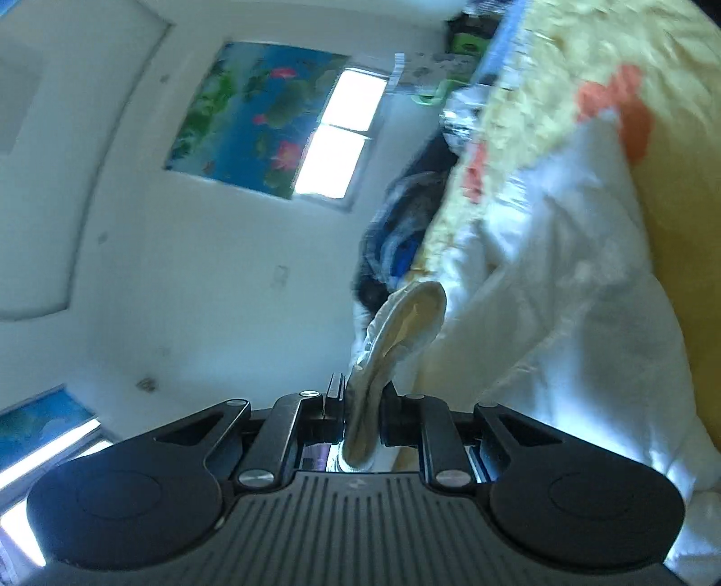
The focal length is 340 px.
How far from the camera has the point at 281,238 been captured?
2175 mm

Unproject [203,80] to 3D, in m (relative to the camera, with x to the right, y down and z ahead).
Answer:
(-1.233, -1.789, 2.075)

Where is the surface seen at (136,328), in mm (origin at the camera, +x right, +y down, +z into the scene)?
(-1749, 210, 2252)

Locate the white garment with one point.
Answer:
(563, 293)

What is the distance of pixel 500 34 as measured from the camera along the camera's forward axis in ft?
1.406

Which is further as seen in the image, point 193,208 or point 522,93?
point 193,208

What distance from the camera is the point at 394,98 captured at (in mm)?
2036

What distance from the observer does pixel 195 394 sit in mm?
2301

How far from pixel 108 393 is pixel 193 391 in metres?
0.947

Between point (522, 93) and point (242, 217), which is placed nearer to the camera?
point (522, 93)

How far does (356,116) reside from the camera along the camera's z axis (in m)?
2.103

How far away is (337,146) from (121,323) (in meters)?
2.180

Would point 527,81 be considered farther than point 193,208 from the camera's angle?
No

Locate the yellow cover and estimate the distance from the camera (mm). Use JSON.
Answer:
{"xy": [563, 90], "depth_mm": 202}

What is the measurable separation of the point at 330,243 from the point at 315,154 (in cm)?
63.9

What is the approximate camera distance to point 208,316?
2234mm

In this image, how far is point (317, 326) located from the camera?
220.6 centimetres

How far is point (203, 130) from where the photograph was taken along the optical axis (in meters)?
2.116

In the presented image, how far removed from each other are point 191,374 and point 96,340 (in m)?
1.024
